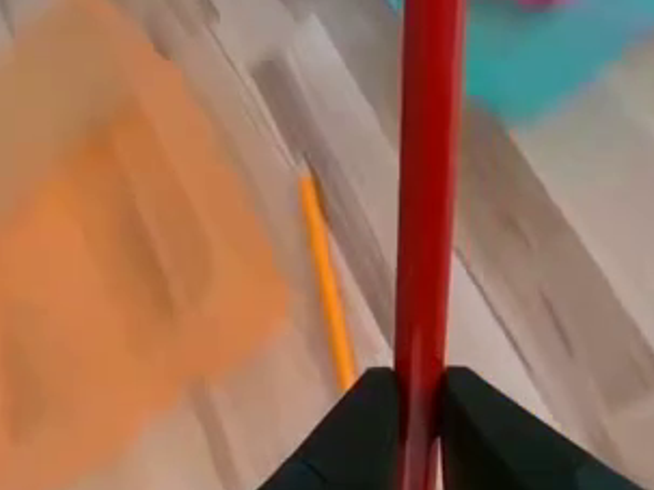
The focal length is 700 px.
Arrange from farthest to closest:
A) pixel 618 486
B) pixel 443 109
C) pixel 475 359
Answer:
1. pixel 475 359
2. pixel 443 109
3. pixel 618 486

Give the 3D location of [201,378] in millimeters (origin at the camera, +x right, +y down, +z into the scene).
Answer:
(-59, 64, 334)

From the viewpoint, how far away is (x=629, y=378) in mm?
249

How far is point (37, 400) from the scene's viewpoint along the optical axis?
0.38 m

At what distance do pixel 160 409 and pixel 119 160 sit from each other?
139mm

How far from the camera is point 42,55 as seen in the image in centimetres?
36.4

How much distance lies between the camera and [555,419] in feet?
0.84

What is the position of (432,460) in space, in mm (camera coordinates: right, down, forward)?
(16, 32, 103)

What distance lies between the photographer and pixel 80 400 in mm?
363

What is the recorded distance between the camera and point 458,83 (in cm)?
8.8

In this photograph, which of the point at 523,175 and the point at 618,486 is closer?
the point at 618,486

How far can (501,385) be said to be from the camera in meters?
0.27

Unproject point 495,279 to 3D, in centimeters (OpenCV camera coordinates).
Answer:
(6.9, 1.4, 28.2)

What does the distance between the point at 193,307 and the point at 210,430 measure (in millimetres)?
61

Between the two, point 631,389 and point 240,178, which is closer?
point 631,389

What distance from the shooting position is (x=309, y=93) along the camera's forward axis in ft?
1.13

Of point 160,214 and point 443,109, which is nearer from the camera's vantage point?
point 443,109

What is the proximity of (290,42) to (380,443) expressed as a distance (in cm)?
30.8

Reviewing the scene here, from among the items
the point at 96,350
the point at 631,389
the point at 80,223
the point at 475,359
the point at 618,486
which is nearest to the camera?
the point at 618,486

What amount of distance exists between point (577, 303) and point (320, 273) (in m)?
0.11

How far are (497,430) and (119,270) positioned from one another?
31.9cm

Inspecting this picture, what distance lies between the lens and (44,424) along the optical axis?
0.37 m

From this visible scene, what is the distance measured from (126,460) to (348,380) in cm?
12.7
